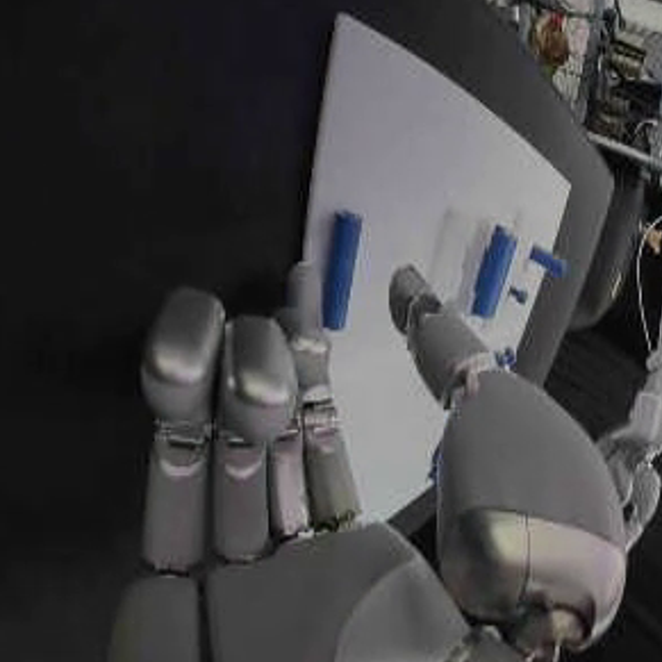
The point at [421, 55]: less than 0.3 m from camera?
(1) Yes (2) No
(1)
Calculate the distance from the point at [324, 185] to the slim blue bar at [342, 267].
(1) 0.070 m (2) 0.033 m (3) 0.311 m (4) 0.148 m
(2)
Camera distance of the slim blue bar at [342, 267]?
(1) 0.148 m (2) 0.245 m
(1)
